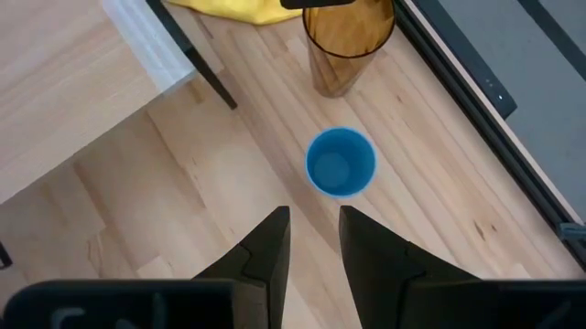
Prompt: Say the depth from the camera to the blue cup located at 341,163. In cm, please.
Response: 43.0cm

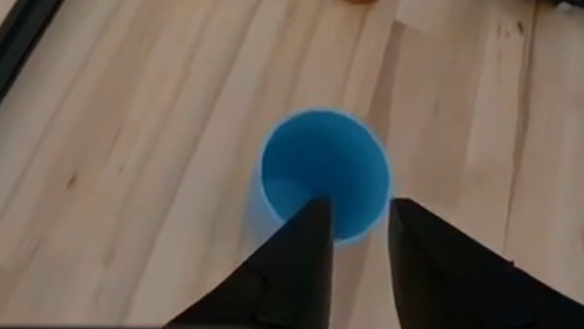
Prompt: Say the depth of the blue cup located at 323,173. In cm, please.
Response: 37.5cm

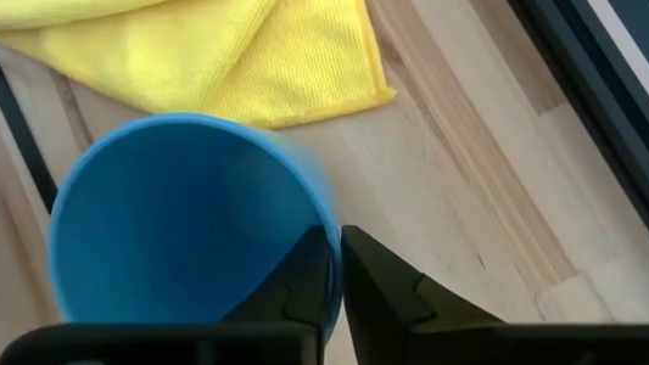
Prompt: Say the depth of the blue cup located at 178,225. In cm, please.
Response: 14.6cm

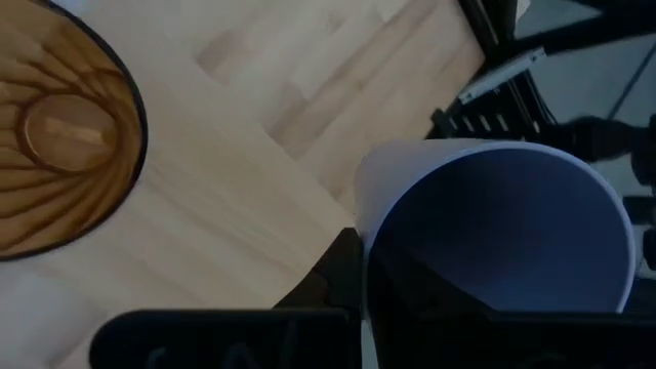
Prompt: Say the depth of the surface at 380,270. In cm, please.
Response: 7.7cm

